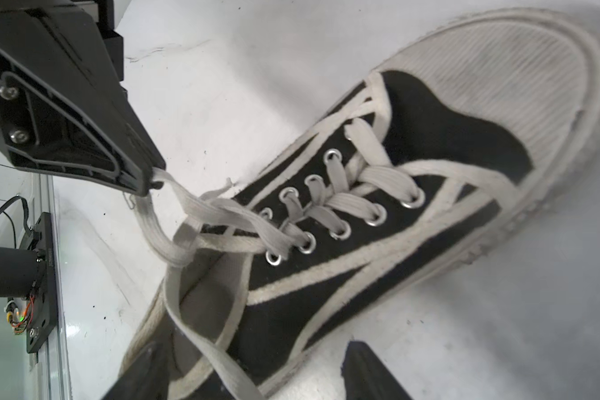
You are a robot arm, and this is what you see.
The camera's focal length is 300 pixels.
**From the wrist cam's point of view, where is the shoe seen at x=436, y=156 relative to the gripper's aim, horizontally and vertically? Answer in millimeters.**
69 mm to the right; 46 mm up

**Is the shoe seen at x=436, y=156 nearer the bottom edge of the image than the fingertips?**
no

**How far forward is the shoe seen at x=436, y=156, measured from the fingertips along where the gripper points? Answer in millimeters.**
47 mm

